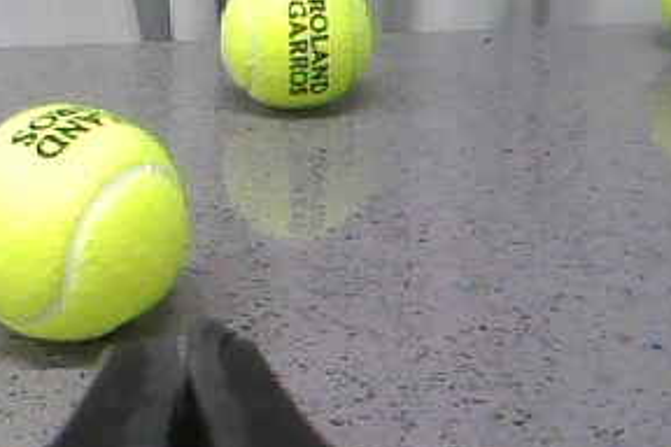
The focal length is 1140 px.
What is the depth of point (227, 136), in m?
0.501
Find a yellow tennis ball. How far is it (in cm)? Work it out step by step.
Position in the image: (66, 231)
Edges: (67, 105), (67, 338)
Size in the image = 338 - 105 = 233 px
True size: about 6.6 cm
Distance from the camera = focal length * true size / size in the image = 1140 * 6.6 / 233 = 32.3 cm
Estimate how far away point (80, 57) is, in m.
0.639
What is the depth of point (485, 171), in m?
0.449
